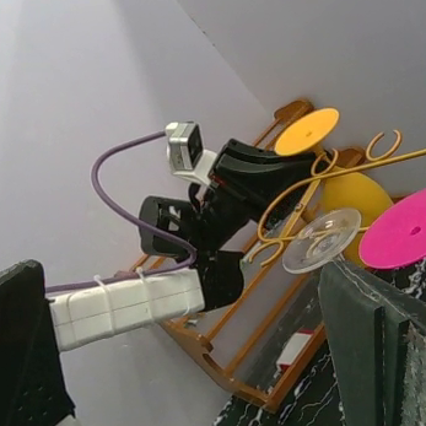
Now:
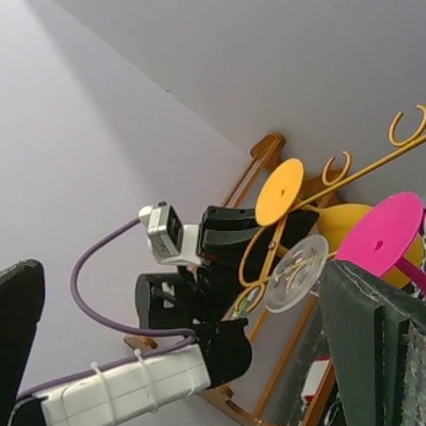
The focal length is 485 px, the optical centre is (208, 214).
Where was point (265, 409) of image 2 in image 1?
[238, 368]
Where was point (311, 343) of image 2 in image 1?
[295, 314]
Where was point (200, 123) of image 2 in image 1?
[230, 74]
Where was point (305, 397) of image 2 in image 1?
[280, 364]
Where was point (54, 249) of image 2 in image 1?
[61, 173]
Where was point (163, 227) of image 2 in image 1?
moved
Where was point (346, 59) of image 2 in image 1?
[396, 38]
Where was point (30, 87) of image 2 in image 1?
[63, 1]
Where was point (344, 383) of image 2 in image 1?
on the gripper
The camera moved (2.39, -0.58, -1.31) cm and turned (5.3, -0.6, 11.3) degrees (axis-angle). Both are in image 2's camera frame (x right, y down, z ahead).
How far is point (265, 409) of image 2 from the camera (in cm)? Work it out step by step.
Same point in image 1: (238, 368)
Lens distortion: small
With the camera's turn undone = (238, 368) rotated by (-5.3, 0.6, -11.3) degrees = (279, 409)
Parallax in x = 279 − 265 = 14 px
Pixels from centre = 279 − 208 = 71 px
Depth = (focal length × move right − pixels from centre × move ahead) ÷ parallax = (485 × 2.39 − 71 × (-1.31)) ÷ 14 = (1159.15 − (-93.01)) ÷ 14 = 1252.16 ÷ 14 = 89.4 cm
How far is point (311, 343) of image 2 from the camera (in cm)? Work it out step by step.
Same point in image 1: (295, 314)
Lens distortion: small
With the camera's turn undone = (295, 314) rotated by (-5.3, 0.6, -11.3) degrees = (325, 342)
Parallax in x = 325 − 311 = 14 px
Pixels from centre = 325 − 208 = 117 px
Depth = (focal length × move right − pixels from centre × move ahead) ÷ parallax = (485 × 2.39 − 117 × (-1.31)) ÷ 14 = (1159.15 − (-153.27)) ÷ 14 = 1312.42 ÷ 14 = 93.7 cm
